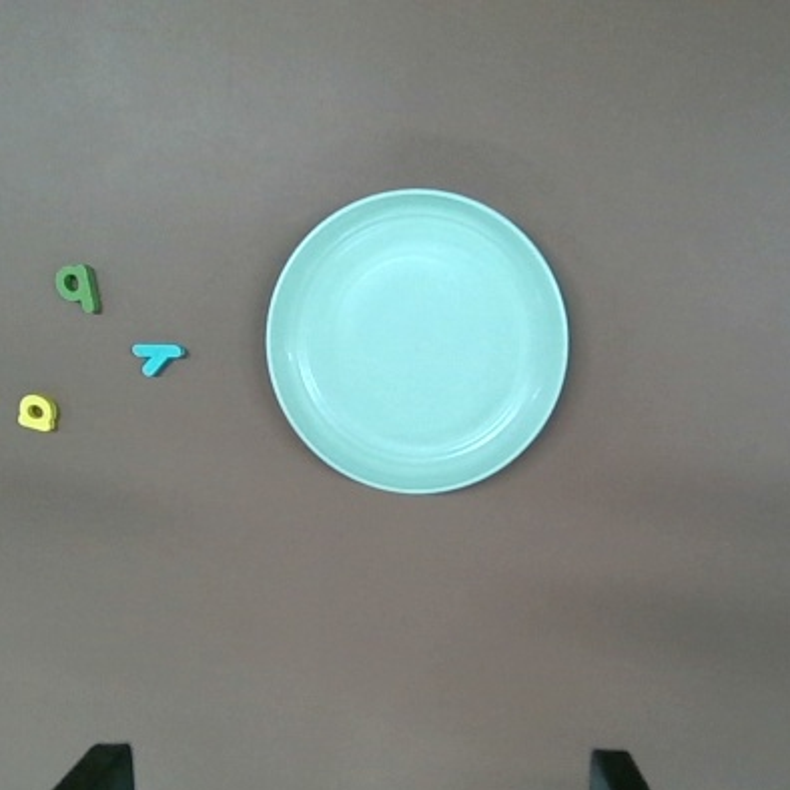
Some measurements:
**How far back from the lens is the blue plate at (418, 315)? Give it in cm. Leave out the unit.**
52.5

**I'd like to know the width of the blue plate at (418, 315). Give it in cm. Leave out the unit.**
19.8

